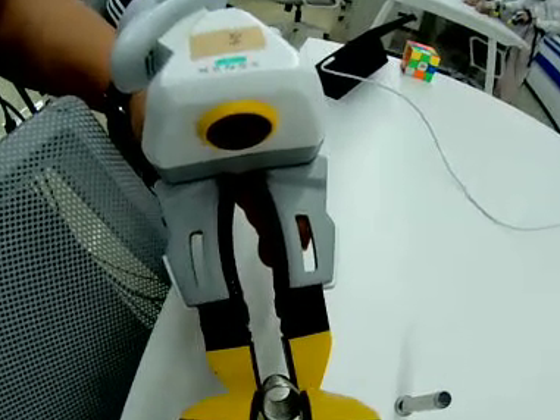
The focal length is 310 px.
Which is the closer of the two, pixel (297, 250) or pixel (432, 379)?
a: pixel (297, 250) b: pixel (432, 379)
a

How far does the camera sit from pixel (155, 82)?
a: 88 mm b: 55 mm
a

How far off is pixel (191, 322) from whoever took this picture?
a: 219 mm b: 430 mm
a

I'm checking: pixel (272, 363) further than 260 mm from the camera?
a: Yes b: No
b

